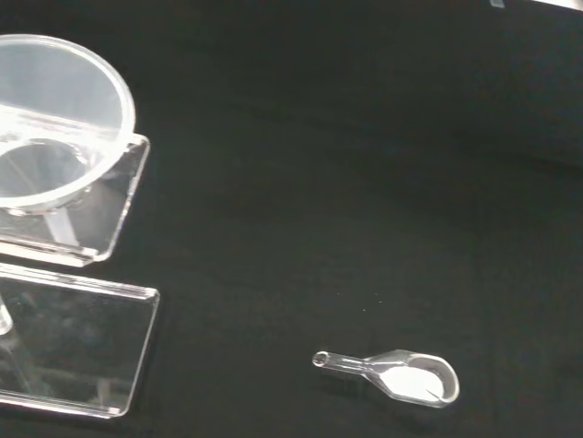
(1) Along the viewing direction, how far away is point 369,188? I need it in metres.
Solution: About 0.534 m
(2) How far away from the viewer does point 105,35 sit? I need it in metres.
Solution: About 0.601 m
(3) which is deeper point 46,110 or point 370,255
Solution: Point 370,255
(4) the depth at point 406,174? I need it in metres.
Solution: About 0.554 m
(5) What is the distance between point 369,188 and point 46,110, measured point to point? I need it in metres.
Solution: About 0.327 m
(6) Does the gap between the lens and point 297,235 exceed 0.9 m?
Solution: No
(7) Report the depth value at point 292,197. I need it in metres.
Solution: About 0.510 m
